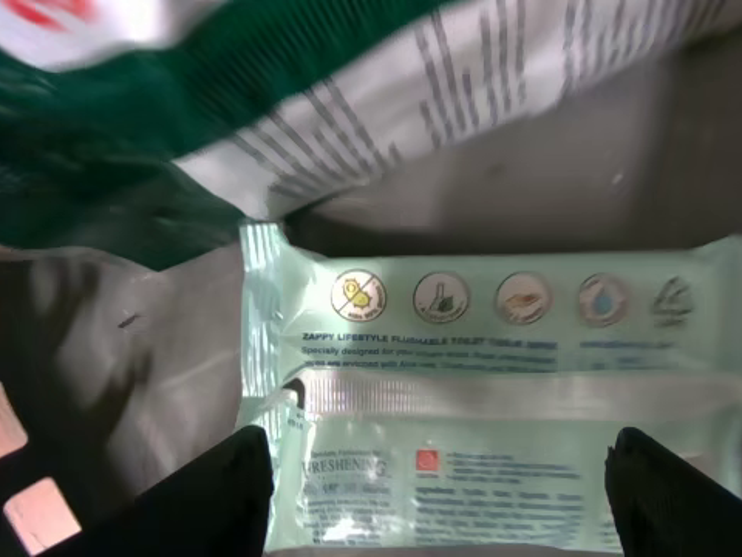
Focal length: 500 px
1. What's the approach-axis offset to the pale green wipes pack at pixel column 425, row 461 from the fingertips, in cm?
2.3 cm
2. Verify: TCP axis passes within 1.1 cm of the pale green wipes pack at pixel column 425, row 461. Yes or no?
no
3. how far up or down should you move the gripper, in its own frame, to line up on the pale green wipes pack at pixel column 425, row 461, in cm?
down by 2.5 cm
